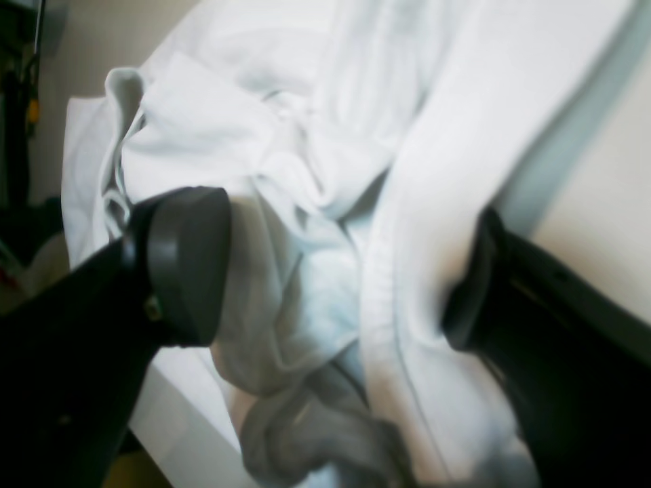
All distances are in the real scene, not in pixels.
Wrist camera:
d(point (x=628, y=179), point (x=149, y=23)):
34 centimeters
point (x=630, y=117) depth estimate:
8 centimeters
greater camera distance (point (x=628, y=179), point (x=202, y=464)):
point (x=202, y=464)
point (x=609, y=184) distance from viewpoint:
9 centimeters
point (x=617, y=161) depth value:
9 centimeters
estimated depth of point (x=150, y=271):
7 centimeters
